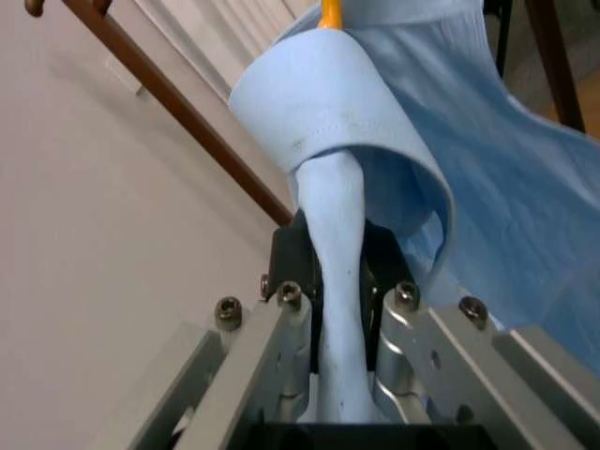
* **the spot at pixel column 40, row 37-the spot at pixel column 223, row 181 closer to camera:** The spot at pixel column 40, row 37.
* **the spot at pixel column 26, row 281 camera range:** 45.0 cm.
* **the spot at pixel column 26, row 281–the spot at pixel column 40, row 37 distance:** 43.9 cm.
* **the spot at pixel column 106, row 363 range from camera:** 48.3 cm.
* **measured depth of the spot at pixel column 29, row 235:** 48.1 cm.
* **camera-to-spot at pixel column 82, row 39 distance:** 73.0 cm.
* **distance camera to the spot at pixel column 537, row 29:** 72.2 cm.
